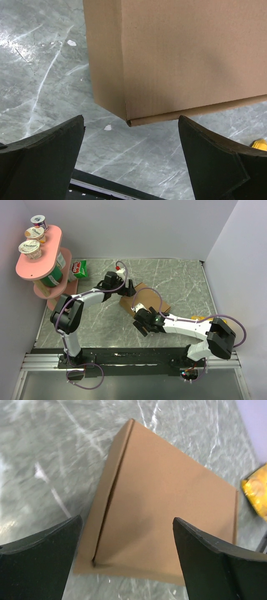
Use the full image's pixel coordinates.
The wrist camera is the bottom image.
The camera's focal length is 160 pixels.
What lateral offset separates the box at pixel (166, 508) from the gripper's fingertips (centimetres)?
5.2 cm to the right or so.
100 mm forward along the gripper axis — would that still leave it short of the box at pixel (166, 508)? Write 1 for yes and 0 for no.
0
